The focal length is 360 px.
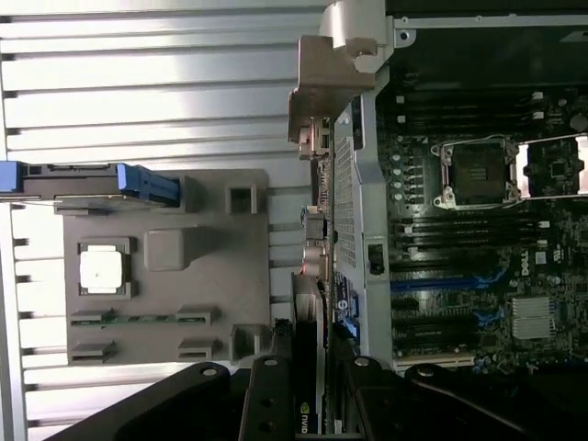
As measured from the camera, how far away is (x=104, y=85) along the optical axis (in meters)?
0.393

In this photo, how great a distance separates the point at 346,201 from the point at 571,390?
293mm

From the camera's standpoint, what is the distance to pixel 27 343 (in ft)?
1.288

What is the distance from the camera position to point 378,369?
10.3 cm

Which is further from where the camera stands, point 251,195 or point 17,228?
point 17,228

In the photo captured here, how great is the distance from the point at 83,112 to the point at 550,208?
52.4 cm

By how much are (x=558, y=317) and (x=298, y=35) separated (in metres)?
0.424

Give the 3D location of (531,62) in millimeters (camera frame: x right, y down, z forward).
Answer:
(217, -147, 326)

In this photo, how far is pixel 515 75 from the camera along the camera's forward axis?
35.8 centimetres

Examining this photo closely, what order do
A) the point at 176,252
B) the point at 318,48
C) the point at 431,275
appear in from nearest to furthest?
the point at 318,48 → the point at 176,252 → the point at 431,275

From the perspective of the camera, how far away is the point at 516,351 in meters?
0.394

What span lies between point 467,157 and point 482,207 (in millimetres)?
56

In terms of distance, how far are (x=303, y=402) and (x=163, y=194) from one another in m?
0.236

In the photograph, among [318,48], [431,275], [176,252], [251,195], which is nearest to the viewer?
[318,48]

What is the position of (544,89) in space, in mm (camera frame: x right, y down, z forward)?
(274, -148, 390)

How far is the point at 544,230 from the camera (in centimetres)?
38.8

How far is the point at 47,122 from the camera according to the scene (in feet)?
1.285

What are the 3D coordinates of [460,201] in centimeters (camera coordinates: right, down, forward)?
(18.0, -2.5, 38.7)

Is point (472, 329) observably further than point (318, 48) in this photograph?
Yes

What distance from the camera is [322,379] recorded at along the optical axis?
0.425ft

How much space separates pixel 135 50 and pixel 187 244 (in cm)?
26.2

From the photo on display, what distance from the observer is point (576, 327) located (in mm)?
398

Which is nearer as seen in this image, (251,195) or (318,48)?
(318,48)
